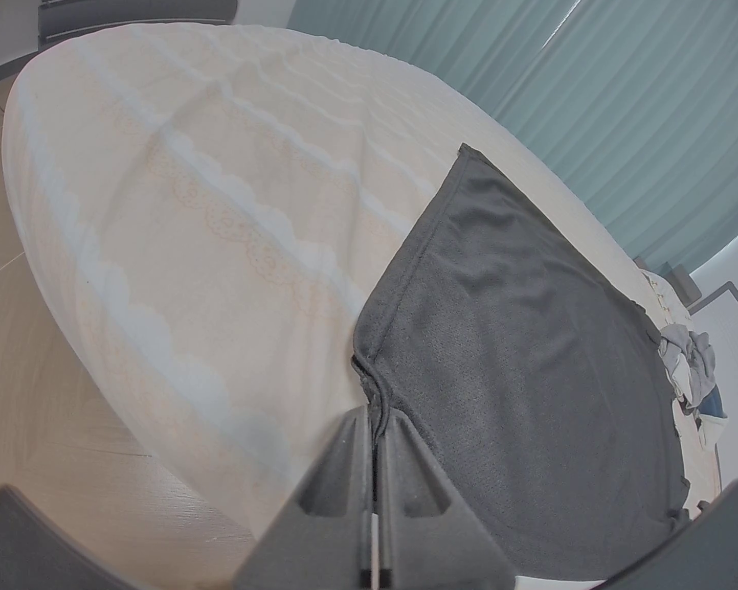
Prompt: Point (416, 354) is how far from the camera?
Response: 12.2 cm

Prompt: Point (395, 233) — depth?
Response: 17.0 cm

Prompt: farther from camera: point (248, 72) or point (239, 175)?
Response: point (248, 72)

Prompt: how far point (280, 415) from point (416, 354)
Response: 6.5 cm

Prompt: Is point (449, 145) less than 22 cm away from where the picture was taken?
Response: no

Prompt: Range to point (280, 415)?
Response: 9.0 cm

Prompt: what depth is point (360, 93) at
Response: 30.4 cm

Prompt: Point (248, 72) and point (395, 233): distance?
Response: 23.6 cm

